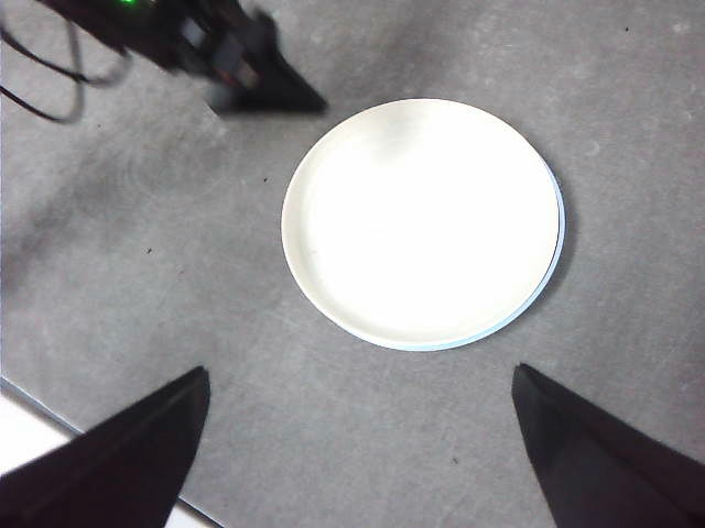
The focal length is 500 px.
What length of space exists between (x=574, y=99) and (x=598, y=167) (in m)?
0.068

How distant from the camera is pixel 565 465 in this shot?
0.096 metres

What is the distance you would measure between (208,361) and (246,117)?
0.237m

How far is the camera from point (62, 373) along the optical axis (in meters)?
0.417

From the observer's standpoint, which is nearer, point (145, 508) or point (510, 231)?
point (145, 508)

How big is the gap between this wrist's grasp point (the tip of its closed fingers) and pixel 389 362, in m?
0.242

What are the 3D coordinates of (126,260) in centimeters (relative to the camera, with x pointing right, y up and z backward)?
(-21.1, 0.2, -44.9)

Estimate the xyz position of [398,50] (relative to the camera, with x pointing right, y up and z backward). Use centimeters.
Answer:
(3.5, 20.4, -47.6)

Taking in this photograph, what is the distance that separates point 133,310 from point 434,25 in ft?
1.247

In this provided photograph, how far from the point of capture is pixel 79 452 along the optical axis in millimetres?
82

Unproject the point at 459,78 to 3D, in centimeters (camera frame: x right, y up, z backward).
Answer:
(8.8, 16.5, -44.7)

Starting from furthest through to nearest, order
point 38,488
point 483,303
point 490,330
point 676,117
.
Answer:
point 676,117
point 483,303
point 490,330
point 38,488

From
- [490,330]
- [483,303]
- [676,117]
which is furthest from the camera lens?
[676,117]

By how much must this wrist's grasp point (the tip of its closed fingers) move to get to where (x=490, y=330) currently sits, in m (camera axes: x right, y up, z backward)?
(0.086, -0.016, -0.210)

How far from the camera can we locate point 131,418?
3.69 inches

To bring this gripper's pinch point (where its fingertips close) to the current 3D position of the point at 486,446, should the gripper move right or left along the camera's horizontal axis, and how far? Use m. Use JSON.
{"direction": "right", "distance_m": 0.080}

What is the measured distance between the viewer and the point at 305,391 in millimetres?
366

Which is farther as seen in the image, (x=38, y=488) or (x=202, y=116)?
(x=202, y=116)

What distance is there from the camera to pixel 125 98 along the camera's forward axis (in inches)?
20.99

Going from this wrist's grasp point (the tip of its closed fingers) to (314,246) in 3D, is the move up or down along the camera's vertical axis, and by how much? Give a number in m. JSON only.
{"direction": "up", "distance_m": 0.042}

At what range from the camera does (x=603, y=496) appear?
0.085 m

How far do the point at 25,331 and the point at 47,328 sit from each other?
2.3 cm

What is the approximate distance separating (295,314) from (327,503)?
137 mm

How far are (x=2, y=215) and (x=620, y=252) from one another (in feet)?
1.873

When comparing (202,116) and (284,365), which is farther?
(202,116)

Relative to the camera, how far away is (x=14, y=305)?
45.7 cm

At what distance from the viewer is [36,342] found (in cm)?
43.5
